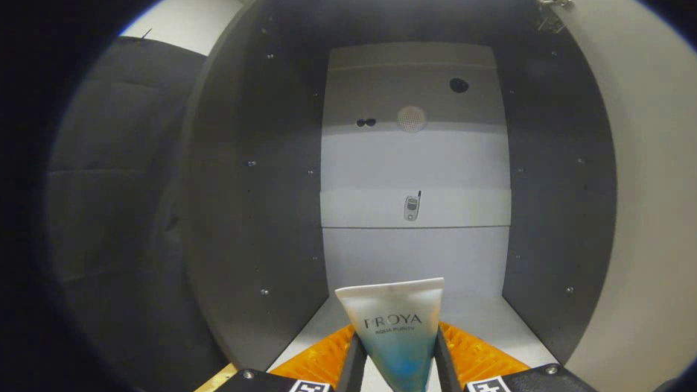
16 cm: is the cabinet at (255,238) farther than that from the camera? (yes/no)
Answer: Yes.
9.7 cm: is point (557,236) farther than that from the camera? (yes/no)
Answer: Yes.
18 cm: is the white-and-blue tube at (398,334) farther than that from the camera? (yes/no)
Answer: No.
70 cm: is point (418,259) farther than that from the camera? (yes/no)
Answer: No.
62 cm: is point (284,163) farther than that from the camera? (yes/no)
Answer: No.
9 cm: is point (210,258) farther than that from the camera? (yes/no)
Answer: Yes.
